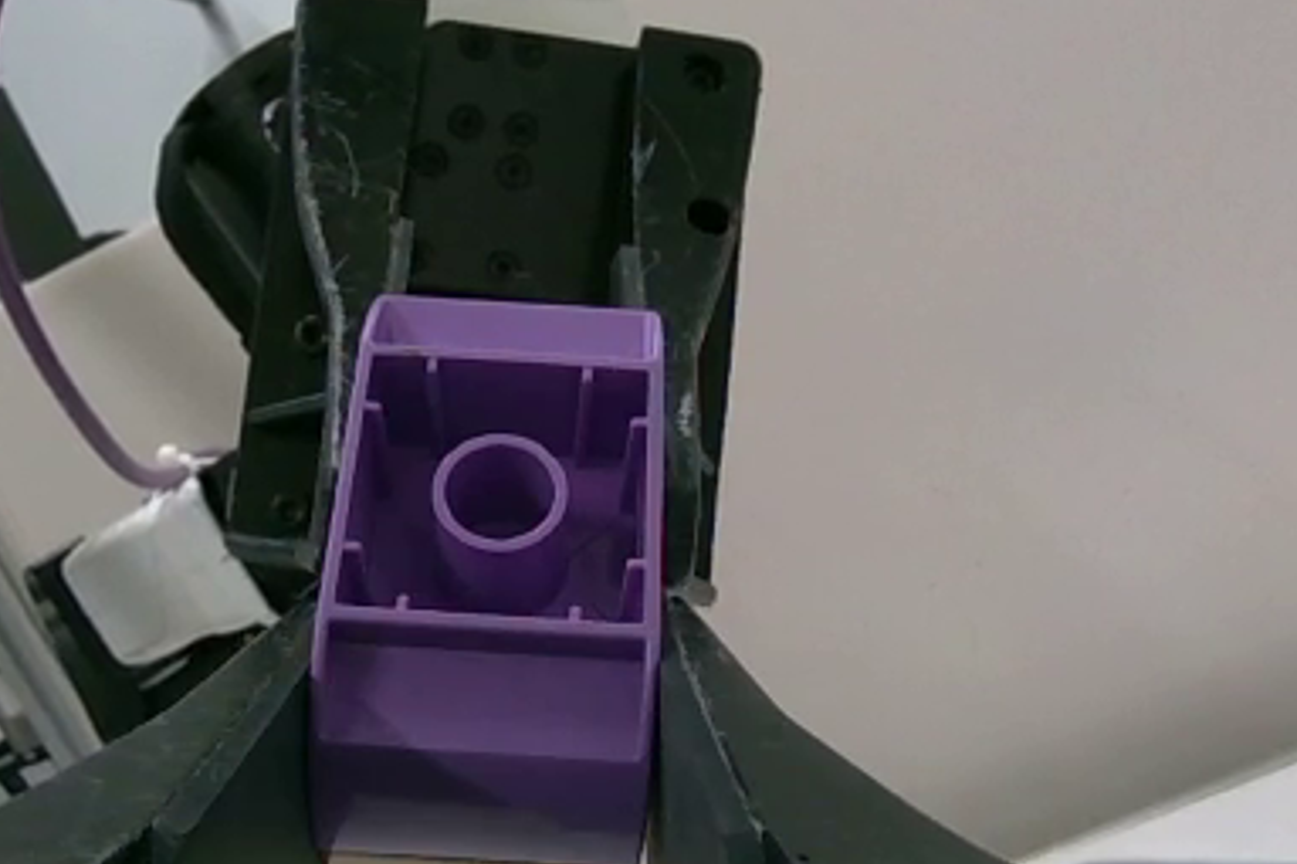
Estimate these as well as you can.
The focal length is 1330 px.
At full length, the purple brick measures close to 2 inches.
